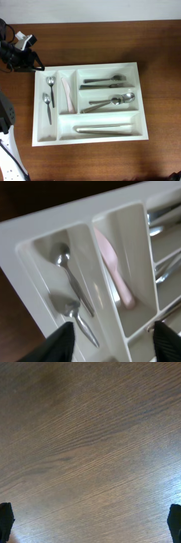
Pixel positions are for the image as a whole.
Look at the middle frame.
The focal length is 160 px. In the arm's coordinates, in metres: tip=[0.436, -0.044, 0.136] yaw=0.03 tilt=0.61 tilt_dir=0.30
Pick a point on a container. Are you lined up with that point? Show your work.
Container: pixel (9, 256)
Going straight down, the gripper lands at: (51, 268)
Gap right in the image ~ -0.043 m
Gap up in the image ~ 0.030 m
Image right, in the arm's axes = (cos(yaw), sin(yaw)) = (cos(0.03), sin(0.03)) = (1.000, 0.030)
Image up, in the arm's axes = (-sin(yaw), cos(yaw)) = (-0.030, 1.000)
Move = gap right * image right + gap up * image up = -0.043 * (1.000, 0.030) + 0.030 * (-0.030, 1.000) = (-0.044, 0.029) m
New position = tip + move = (0.436, -0.044) + (-0.044, 0.029) = (0.392, -0.015) m
Length of the move = sqrt((-0.044)**2 + 0.029**2) = 0.053 m
Lined up (within 0.02 m)? 0.053 >= 0.02, so no
